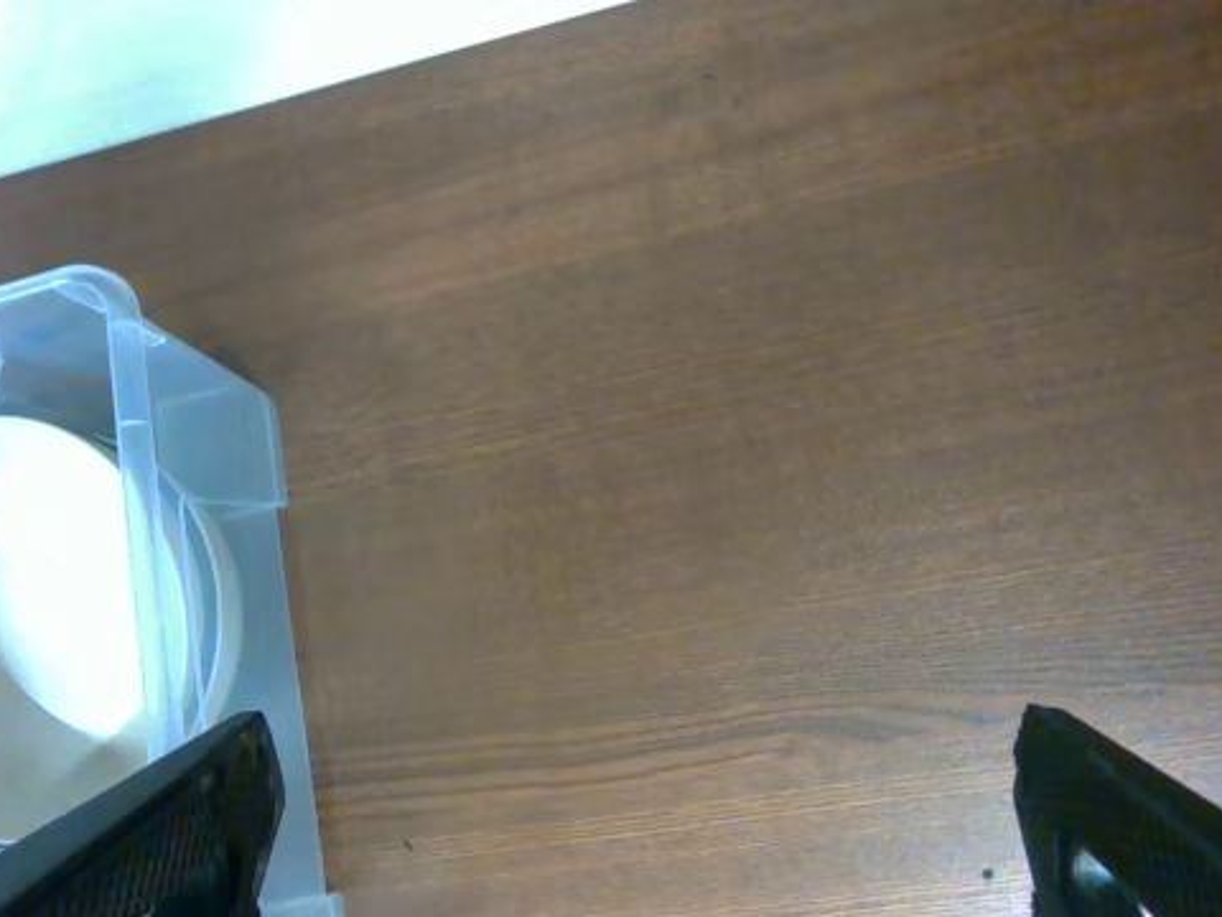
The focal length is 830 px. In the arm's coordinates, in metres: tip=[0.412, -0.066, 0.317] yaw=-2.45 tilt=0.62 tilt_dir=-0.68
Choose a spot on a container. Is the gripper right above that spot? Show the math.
Container: pixel (39, 347)
Spot straight below the gripper: (723, 640)
Error right in the picture: about -0.315 m
Error up in the picture: about 0.135 m
Picture right, in the arm's axes = (cos(yaw), sin(yaw)) = (cos(-2.45), sin(-2.45)) = (-0.770, -0.638)
Picture up, in the arm's axes = (-sin(yaw), cos(yaw)) = (0.638, -0.770)
Move = error right * picture right + error up * picture up = -0.315 * (-0.770, -0.638) + 0.135 * (0.638, -0.770) = (0.329, 0.097) m
New position = tip + move = (0.412, -0.066) + (0.329, 0.097) = (0.741, 0.031) m
Length of the move = sqrt(0.329^2 + 0.097^2) = 0.343 m
Lined up (within 0.02 m)? 0.343 >= 0.02, so no
